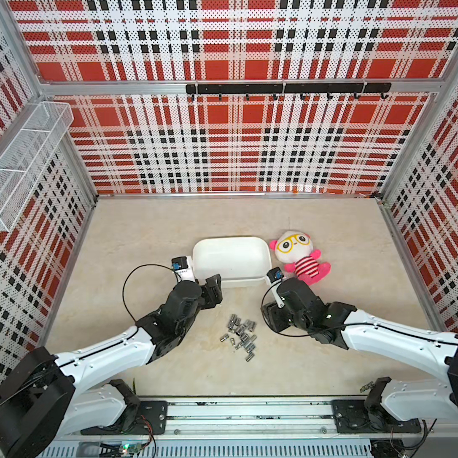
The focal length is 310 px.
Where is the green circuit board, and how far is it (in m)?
(127, 450), 0.700 m
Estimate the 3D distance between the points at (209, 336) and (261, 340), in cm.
14.7
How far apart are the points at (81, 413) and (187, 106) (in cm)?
84.7
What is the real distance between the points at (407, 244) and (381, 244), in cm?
13.1
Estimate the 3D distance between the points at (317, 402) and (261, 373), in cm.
15.4
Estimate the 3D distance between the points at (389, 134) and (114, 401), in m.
1.126
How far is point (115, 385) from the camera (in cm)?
66.0
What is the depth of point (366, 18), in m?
0.795
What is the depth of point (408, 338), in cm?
49.9
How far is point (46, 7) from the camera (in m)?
0.772
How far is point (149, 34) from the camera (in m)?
0.821
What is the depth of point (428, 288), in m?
1.025
